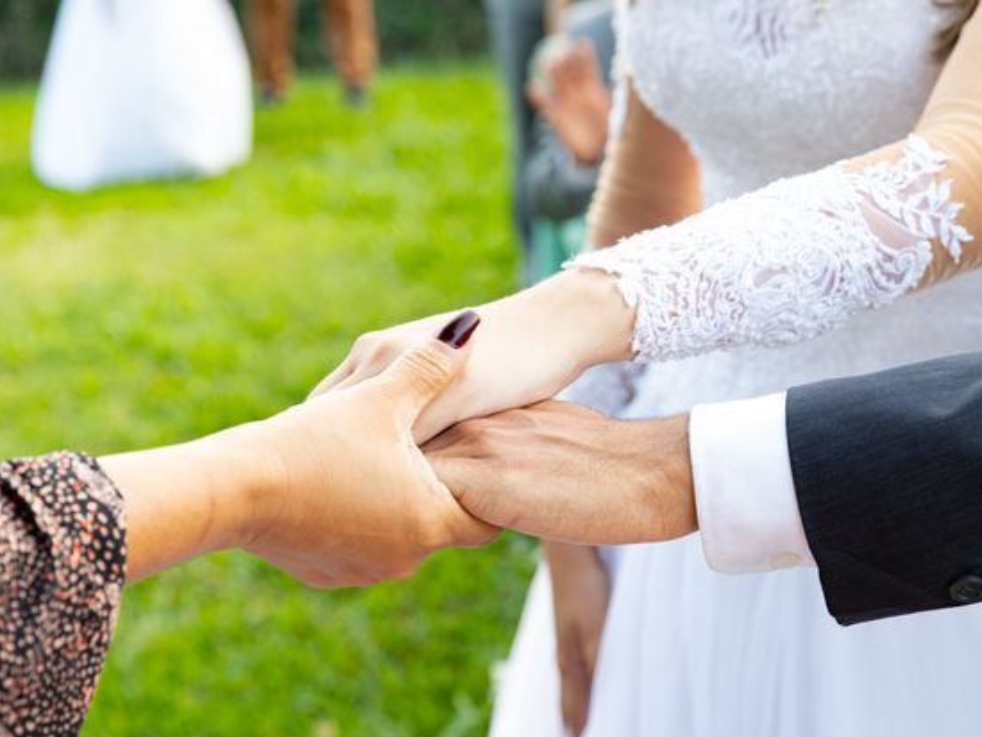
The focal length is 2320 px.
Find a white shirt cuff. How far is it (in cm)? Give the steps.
Position in the image: (746, 487)
Edge pixels: (732, 403), (761, 571)
Size in the image = sqrt((761 - 732)^2 + (571 - 403)^2) = 170 px
True size: about 8.3 cm
Distance = focal length * true size / size in the image = 2320 * 8.3 / 170 = 113.3 cm
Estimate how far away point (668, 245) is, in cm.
118.6
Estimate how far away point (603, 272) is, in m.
1.199
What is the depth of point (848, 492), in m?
1.093
